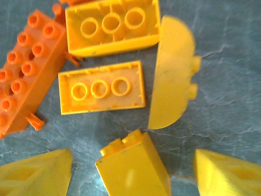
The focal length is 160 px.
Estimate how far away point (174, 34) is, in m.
0.087
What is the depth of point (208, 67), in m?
0.113
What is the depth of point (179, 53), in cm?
8.7
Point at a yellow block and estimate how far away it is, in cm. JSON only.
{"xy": [134, 167], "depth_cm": 9.0}
